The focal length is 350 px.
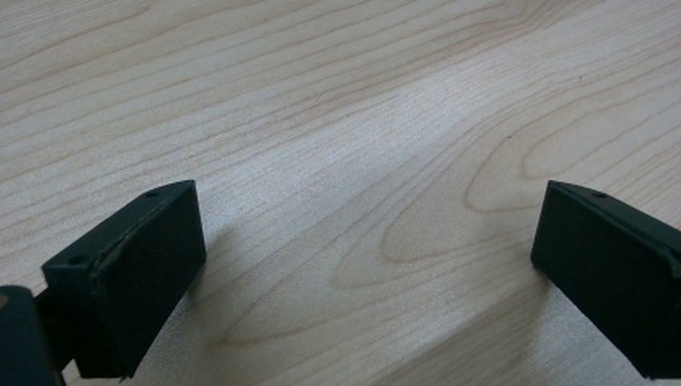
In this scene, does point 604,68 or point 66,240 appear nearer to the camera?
point 66,240

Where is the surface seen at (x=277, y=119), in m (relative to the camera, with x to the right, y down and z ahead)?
(-0.025, -0.029, 0.136)

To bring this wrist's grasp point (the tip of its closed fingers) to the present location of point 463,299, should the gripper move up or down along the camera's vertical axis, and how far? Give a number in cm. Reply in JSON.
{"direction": "down", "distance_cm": 2.6}

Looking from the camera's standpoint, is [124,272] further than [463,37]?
No

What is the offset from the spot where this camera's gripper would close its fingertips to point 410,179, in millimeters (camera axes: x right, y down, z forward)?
(16, -13, 13)

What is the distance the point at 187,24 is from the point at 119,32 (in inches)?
1.16

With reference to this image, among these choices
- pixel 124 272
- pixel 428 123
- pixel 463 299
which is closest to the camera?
pixel 124 272

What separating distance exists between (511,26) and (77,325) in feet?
0.619

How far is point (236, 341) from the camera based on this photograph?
103 mm

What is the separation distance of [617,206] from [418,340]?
62 millimetres

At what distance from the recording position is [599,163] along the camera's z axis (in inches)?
5.14

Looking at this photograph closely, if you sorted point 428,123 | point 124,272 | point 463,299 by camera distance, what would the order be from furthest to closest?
point 428,123
point 463,299
point 124,272

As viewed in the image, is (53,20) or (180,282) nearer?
(180,282)

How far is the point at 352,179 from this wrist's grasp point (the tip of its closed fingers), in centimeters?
1.8

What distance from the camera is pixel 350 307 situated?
0.352 feet

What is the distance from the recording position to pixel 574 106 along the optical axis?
14.1cm

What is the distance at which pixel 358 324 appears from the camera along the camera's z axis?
0.346 ft

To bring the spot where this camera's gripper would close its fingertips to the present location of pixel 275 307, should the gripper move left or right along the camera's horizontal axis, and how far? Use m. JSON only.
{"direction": "left", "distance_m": 0.030}

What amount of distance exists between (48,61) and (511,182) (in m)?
0.194

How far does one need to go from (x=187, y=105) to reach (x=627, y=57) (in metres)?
0.190

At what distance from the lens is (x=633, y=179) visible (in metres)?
0.128

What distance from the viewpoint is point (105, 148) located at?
129 millimetres

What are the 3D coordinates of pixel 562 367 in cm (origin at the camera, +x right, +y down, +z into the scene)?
(6.5, 5.1, 10.1)

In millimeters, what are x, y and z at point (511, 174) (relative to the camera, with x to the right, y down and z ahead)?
(63, -7, 128)

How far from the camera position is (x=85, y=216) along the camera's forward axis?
0.118 m

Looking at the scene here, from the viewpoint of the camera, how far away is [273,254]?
114 millimetres

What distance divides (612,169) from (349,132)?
0.327 feet
